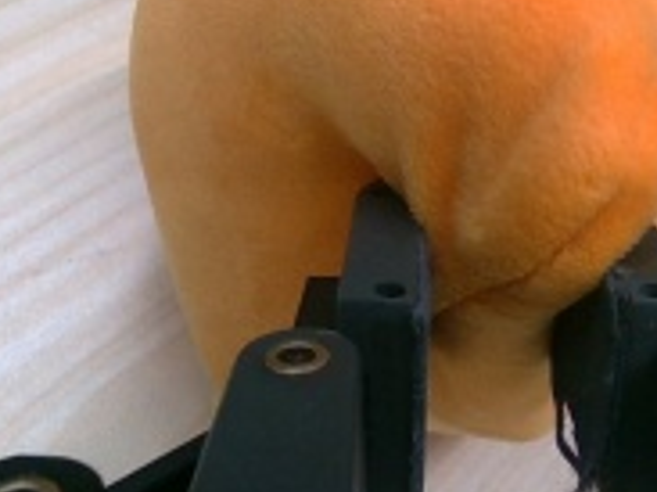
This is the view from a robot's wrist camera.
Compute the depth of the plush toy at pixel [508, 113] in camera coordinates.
Its depth is about 7.7 centimeters.

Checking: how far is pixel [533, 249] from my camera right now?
I'd say 8.0 centimeters.

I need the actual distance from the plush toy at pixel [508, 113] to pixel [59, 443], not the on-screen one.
Estimated: 10.9 centimeters.

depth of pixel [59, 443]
Its depth is about 14.9 centimeters.

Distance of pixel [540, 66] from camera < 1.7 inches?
No

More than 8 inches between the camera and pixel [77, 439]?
No

